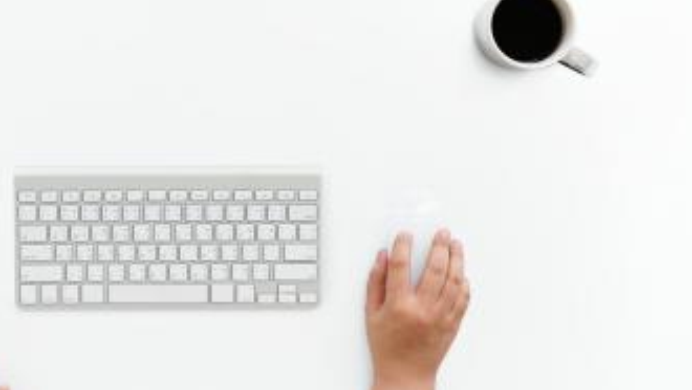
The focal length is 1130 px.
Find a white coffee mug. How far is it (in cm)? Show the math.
Position in the image: (554, 55)
Opposite edges: (477, 17), (594, 59)
Size in the image = √((594 - 477)² + (59 - 17)²) = 124 px
True size ≈ 11.1 cm
Distance from the camera = focal length × true size / size in the image = 1130 × 11.1 / 124 = 101.2 cm
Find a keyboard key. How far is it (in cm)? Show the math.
Position in the image: (158, 294)
Opposite edges: (110, 294), (206, 294)
Size in the image = 206 - 110 = 96 px
True size ≈ 8.7 cm
Distance from the camera = focal length × true size / size in the image = 1130 × 8.7 / 96 = 102.4 cm
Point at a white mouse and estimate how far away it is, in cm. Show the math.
Position in the image: (418, 229)
Opposite edges: (412, 284), (416, 204)
Size in the image = √((416 - 412)² + (284 - 204)²) = 80 px
True size ≈ 7.3 cm
Distance from the camera = focal length × true size / size in the image = 1130 × 7.3 / 80 = 103.1 cm
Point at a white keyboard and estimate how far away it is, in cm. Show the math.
Position in the image: (166, 240)
Opposite edges: (17, 240), (317, 237)
Size in the image = √((317 - 17)² + (240 - 237)²) = 300 px
True size ≈ 27.2 cm
Distance from the camera = focal length × true size / size in the image = 1130 × 27.2 / 300 = 102.5 cm
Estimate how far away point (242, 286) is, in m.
1.022
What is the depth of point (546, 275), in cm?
103.2
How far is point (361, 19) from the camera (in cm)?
102.3
